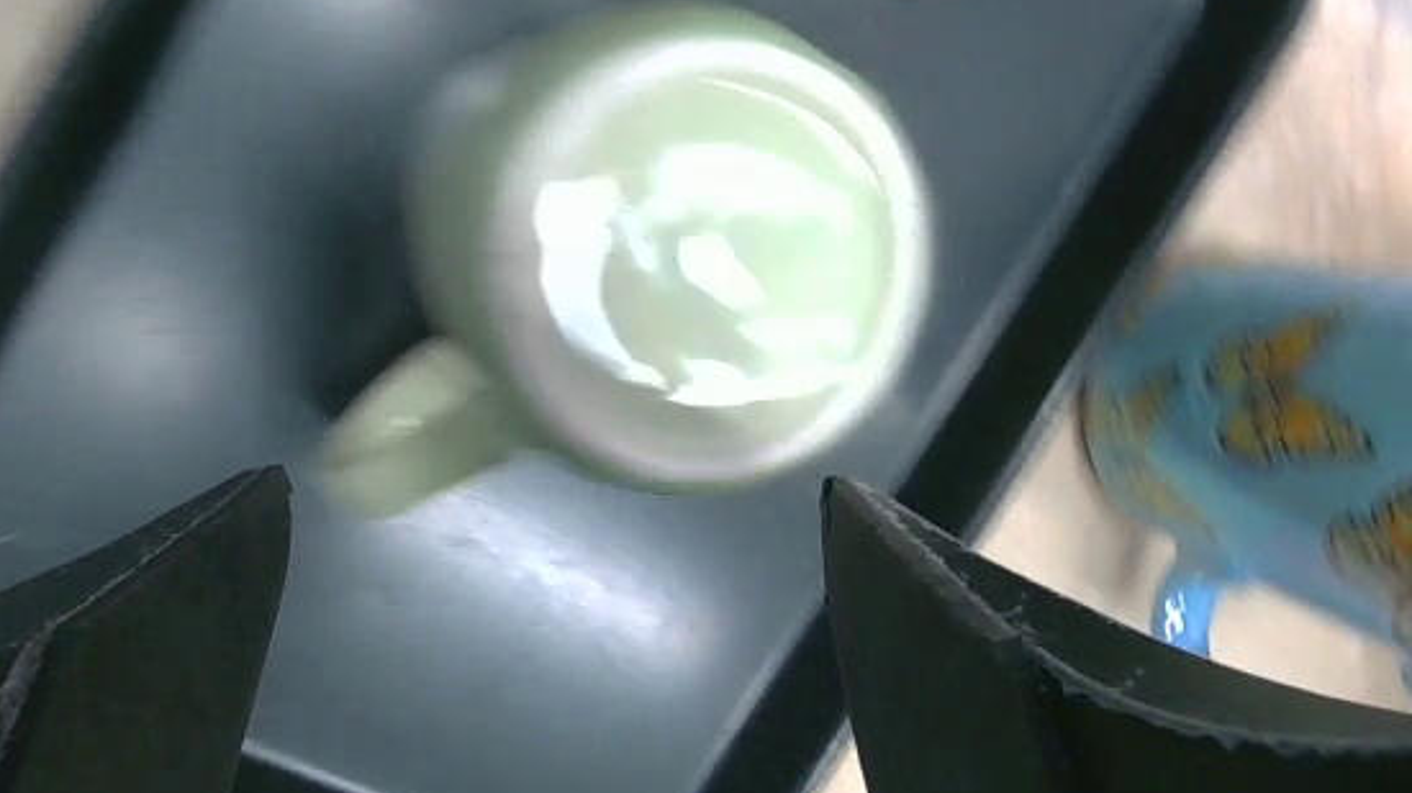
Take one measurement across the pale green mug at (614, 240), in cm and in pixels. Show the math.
Actual size ~ 7.5 cm
Edge pixels: (597, 15), (634, 486)
Size in pixels = sqrt((634 - 597)**2 + (486 - 15)**2) = 472 px
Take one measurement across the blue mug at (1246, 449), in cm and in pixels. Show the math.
Actual size ~ 8.0 cm
Edge pixels: (1246, 265), (1246, 581)
Size in pixels = 581 - 265 = 316 px
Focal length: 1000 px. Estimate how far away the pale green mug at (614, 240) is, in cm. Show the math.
Distance = focal length * actual size / size in pixels = 1000 * 7.5 / 472 = 15.9 cm
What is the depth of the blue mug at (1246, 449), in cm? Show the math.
Distance = focal length * actual size / size in pixels = 1000 * 8.0 / 316 = 25.3 cm
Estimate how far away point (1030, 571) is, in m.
0.297
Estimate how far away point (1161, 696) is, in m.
0.070
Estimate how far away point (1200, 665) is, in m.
0.079
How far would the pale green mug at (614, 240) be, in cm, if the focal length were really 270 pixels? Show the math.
Distance = focal length * actual size / size in pixels = 270 * 7.5 / 472 = 4.3 cm
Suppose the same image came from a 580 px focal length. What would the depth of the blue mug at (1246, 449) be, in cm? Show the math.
Distance = focal length * actual size / size in pixels = 580 * 8.0 / 316 = 14.7 cm
